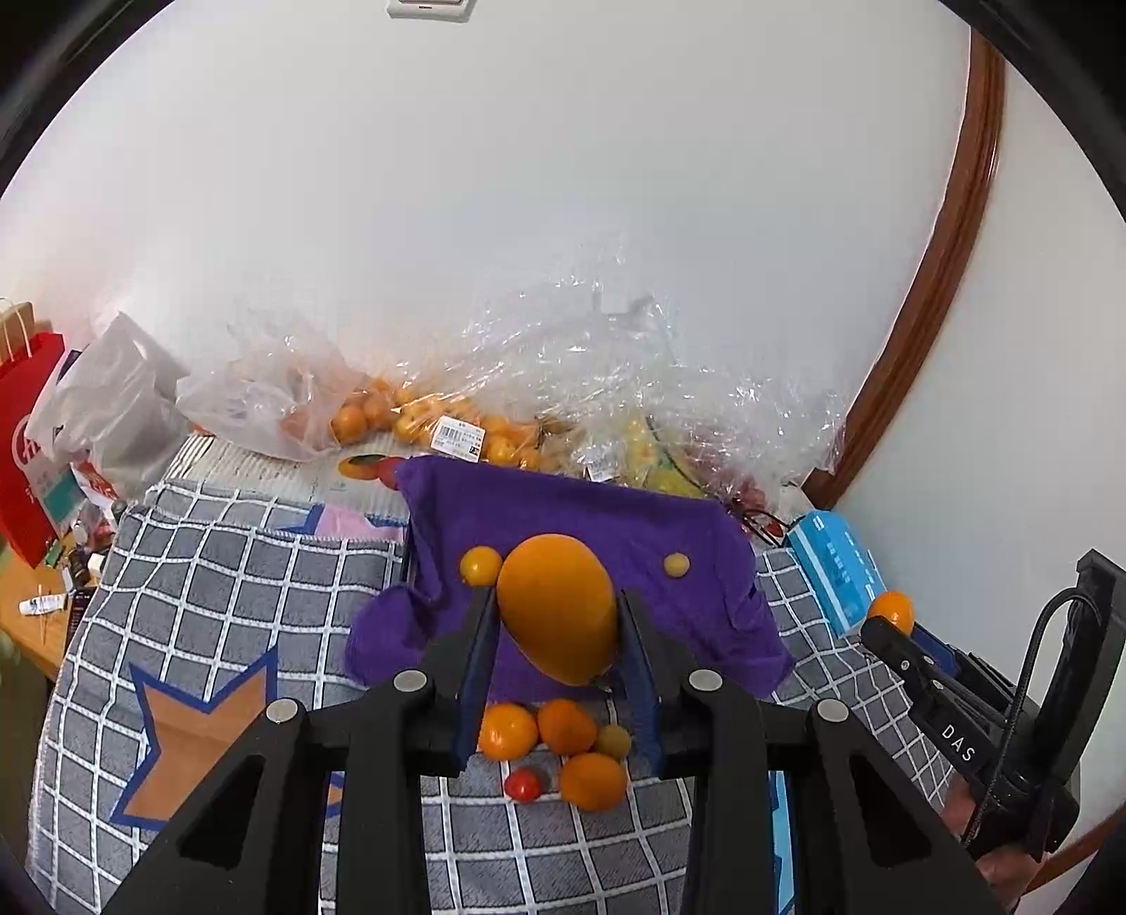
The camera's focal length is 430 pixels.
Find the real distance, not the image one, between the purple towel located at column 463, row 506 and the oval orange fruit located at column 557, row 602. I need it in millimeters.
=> 304 mm
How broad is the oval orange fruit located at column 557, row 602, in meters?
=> 0.030 m
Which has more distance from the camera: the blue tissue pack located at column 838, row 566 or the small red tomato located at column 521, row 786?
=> the blue tissue pack
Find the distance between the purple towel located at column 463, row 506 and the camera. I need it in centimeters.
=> 39.8 cm
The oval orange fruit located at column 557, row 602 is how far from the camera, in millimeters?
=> 107 mm
